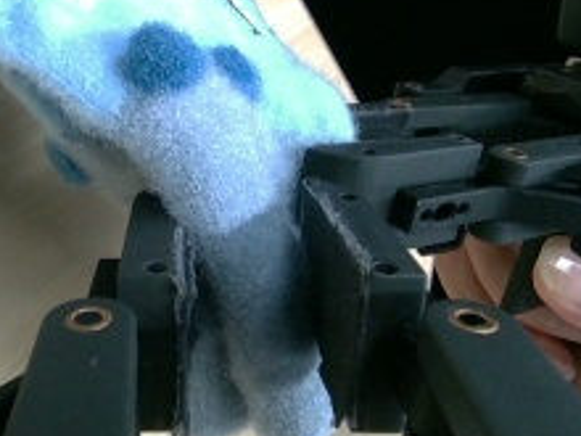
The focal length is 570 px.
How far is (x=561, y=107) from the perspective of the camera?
0.573 ft

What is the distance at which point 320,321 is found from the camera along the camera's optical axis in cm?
9.2

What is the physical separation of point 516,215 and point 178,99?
8.2 cm

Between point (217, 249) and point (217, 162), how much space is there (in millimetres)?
14

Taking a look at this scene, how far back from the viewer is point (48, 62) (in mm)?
80

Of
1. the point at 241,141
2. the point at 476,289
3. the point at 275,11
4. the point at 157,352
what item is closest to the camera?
the point at 157,352

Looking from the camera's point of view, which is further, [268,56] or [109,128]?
[268,56]

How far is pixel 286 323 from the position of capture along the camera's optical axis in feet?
0.310

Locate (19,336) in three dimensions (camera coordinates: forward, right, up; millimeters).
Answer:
(123, -62, -27)

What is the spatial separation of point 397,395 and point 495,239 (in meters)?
0.071

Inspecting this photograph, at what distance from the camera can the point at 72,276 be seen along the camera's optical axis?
0.143 metres

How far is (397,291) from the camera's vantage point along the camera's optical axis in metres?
0.073

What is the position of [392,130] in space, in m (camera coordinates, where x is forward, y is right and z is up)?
(0.157, 0.026, 0.023)

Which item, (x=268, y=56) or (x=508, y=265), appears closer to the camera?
(x=268, y=56)

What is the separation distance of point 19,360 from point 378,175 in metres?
0.088

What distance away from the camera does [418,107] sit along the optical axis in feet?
0.543

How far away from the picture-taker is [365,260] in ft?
0.250

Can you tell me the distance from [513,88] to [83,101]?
0.508ft

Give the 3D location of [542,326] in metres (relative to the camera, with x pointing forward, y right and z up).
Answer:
(0.180, 0.071, -0.031)

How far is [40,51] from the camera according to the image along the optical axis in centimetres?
7.9

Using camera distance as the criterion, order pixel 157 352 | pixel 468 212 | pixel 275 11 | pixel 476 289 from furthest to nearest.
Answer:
pixel 275 11, pixel 476 289, pixel 468 212, pixel 157 352

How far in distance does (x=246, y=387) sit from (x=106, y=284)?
0.100 ft

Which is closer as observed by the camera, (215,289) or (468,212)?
(215,289)
